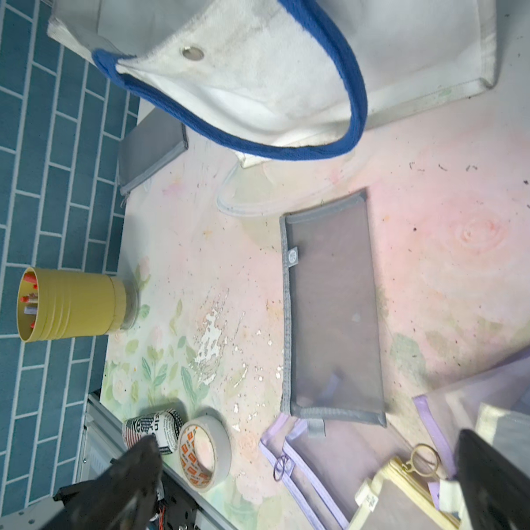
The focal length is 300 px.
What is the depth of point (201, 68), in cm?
19.4
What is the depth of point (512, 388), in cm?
23.0
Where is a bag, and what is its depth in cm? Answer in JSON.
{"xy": [265, 72], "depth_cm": 20.6}
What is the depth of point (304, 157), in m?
0.306
